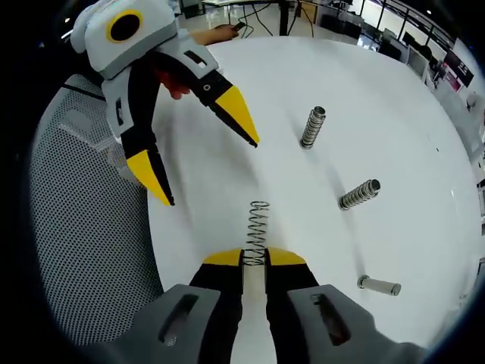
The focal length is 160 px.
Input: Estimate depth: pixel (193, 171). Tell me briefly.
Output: Approximately 0.179 m.
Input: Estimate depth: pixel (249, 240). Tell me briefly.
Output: Approximately 0.147 m.
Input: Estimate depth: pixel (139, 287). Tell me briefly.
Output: Approximately 0.124 m.
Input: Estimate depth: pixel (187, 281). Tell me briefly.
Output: Approximately 0.133 m.
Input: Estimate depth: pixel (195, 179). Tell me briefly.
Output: Approximately 0.175 m.
